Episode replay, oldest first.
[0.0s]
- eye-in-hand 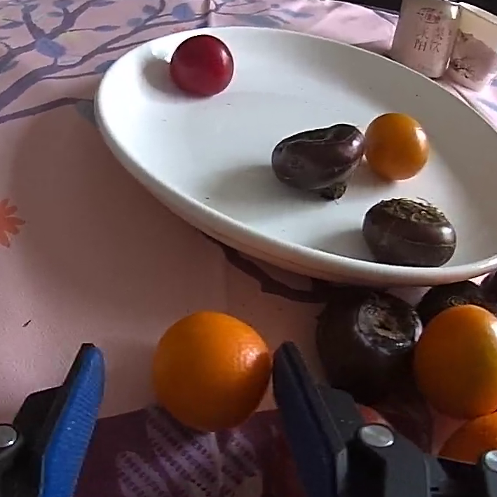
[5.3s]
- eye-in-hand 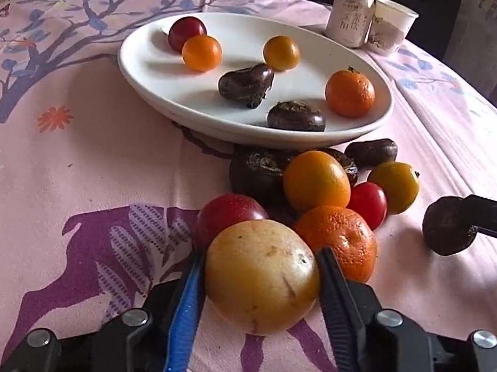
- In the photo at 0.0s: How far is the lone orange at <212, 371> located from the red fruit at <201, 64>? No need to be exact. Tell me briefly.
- They're about 201 mm apart.
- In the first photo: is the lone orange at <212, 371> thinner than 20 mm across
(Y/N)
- N
